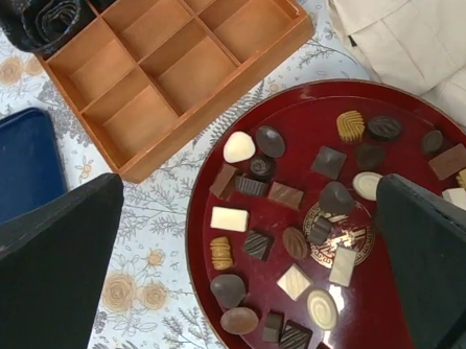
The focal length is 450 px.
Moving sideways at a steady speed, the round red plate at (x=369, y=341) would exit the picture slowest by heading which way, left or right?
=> left
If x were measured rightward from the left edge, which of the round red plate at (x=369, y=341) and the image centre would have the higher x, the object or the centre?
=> the object
